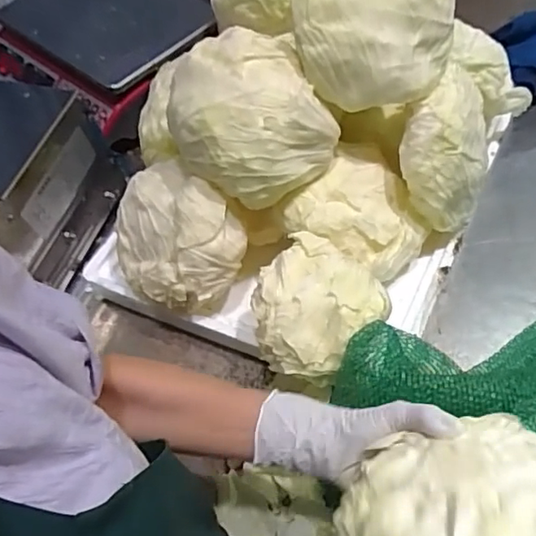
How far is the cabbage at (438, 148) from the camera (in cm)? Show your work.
Edge pixels: (467, 72), (425, 224)
Real size: about 17.8 cm
Apparent size = sqrt((467 - 425)^2 + (224 - 72)^2) = 158 px
Focal length: about 540 px
Distance = focal length * real size / apparent size = 540 * 17.8 / 158 = 60.8 cm
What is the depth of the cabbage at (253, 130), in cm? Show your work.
Edge pixels: (198, 43), (292, 192)
Real size: about 17.9 cm
Apparent size = sqrt((292 - 198)^2 + (192 - 43)^2) = 176 px
Distance = focal length * real size / apparent size = 540 * 17.9 / 176 = 54.9 cm
